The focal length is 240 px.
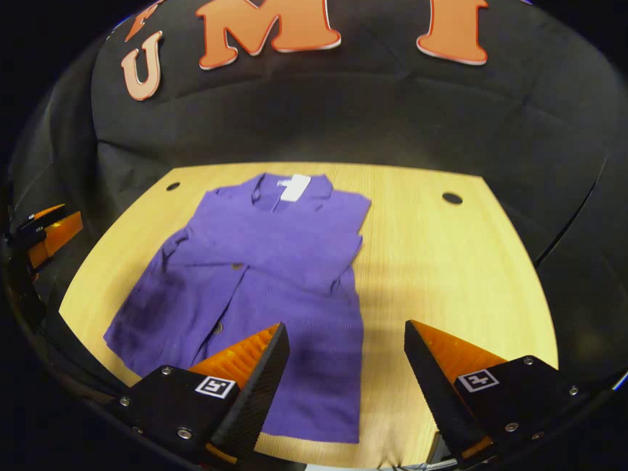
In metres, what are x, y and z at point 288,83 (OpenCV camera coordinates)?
(-0.070, -0.403, 0.433)

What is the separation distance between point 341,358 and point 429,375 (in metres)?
0.185

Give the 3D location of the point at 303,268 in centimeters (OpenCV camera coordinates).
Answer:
(-1.7, 5.7, 34.8)

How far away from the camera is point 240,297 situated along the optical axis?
31.5 centimetres

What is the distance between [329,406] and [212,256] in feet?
1.040

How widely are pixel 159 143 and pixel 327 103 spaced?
65.4cm

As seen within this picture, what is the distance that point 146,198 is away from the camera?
2.159ft

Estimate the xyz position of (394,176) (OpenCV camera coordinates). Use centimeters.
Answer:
(21.5, -18.2, 58.1)

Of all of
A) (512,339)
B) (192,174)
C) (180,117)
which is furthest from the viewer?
(192,174)

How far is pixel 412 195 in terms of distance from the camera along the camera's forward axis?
510mm

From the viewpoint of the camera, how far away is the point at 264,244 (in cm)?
39.8

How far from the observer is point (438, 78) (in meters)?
0.336

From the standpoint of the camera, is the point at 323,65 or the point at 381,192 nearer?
the point at 323,65

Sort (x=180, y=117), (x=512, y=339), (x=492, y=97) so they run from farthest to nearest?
(x=180, y=117)
(x=492, y=97)
(x=512, y=339)

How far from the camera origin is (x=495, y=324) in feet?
0.795

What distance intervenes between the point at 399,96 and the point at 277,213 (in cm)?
40.9

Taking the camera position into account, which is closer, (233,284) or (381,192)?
(233,284)

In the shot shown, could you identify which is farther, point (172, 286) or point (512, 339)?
point (172, 286)

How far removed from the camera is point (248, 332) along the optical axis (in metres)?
0.275

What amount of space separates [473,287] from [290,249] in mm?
311

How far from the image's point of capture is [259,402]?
0.076m

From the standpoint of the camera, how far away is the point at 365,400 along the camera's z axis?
20.2cm

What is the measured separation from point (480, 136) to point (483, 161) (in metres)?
0.100
